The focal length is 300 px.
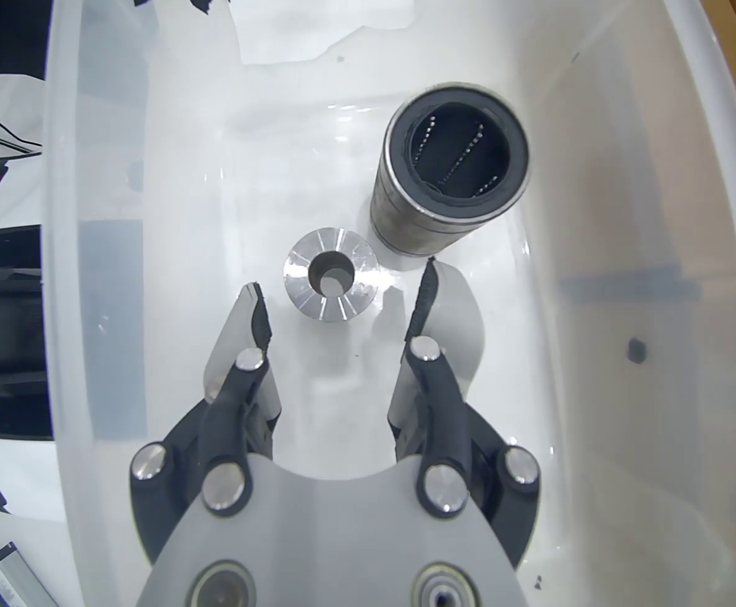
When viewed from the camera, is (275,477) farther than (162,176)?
No

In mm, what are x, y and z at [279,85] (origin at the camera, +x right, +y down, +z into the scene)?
(-54, -132, 165)

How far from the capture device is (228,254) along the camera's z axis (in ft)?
0.533

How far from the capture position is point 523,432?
0.169 meters

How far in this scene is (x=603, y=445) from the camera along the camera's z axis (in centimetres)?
14.0

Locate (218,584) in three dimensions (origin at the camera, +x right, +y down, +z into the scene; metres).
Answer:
(-0.024, 0.045, 0.045)

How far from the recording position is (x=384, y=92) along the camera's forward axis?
167 millimetres

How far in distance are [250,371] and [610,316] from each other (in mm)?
143

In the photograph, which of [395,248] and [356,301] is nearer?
[356,301]

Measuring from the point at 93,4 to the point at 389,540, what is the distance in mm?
170

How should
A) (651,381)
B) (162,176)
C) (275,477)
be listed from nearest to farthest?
(275,477), (651,381), (162,176)

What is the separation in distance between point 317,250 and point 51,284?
7.9cm

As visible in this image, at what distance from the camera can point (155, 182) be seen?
150 mm

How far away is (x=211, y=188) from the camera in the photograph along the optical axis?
0.162 m

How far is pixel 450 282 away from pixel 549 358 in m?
0.101

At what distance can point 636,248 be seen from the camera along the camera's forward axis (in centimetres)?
10.8

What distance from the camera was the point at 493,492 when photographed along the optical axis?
0.067 m

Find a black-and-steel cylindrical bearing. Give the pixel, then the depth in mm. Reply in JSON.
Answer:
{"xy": [450, 166], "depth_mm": 130}
